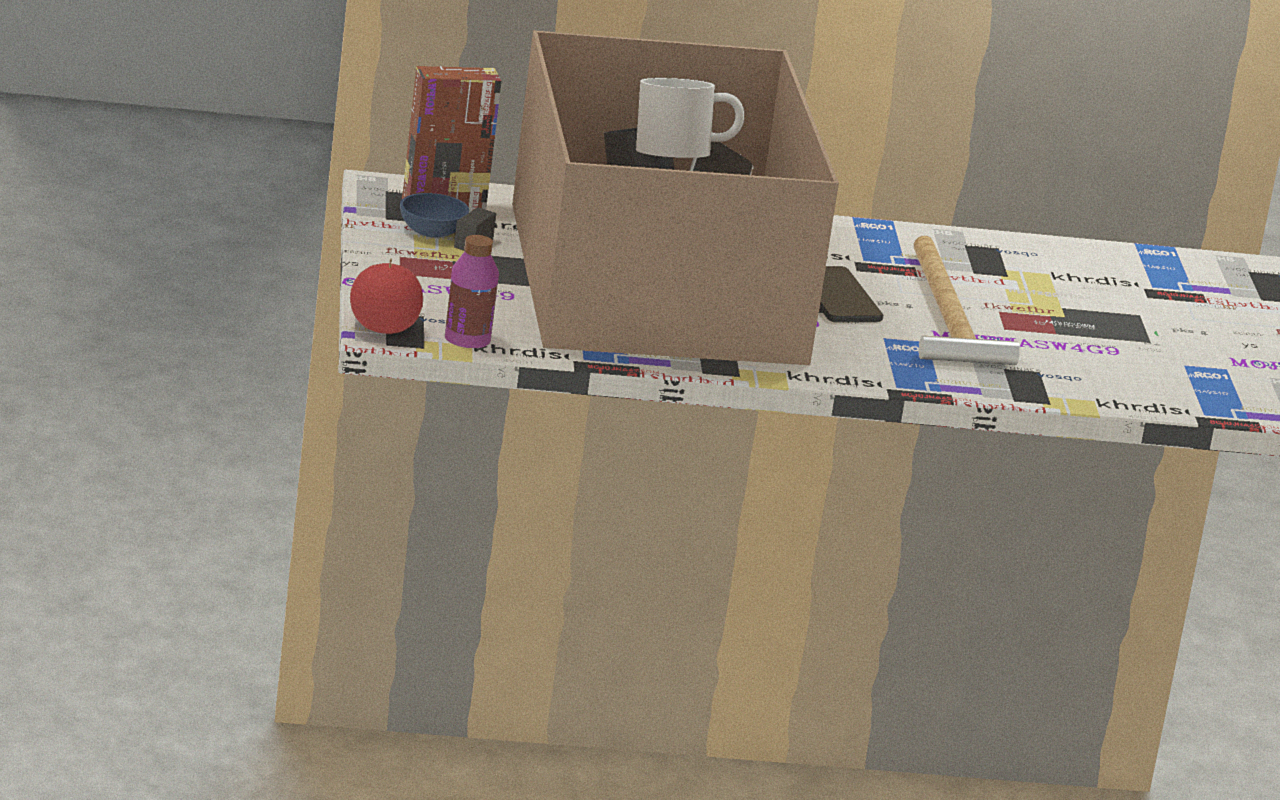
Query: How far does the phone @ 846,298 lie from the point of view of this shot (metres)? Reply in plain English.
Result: Relative to the camera, the phone @ 846,298 sits at a depth of 4.83 m.
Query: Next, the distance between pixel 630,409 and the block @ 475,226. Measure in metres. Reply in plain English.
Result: Going straight from pixel 630,409 to the block @ 475,226 covers 0.66 m.
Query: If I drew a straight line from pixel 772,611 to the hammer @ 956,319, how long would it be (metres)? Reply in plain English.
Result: The hammer @ 956,319 lies at a distance from pixel 772,611 of about 0.89 m.
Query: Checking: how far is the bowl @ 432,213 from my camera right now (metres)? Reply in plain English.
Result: The estimated depth of the bowl @ 432,213 from the camera is 4.90 m.
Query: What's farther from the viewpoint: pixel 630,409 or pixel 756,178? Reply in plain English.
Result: Of pixel 630,409 and pixel 756,178, the more remote from the camera is pixel 630,409.
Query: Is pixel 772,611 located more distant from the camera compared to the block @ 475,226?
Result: yes
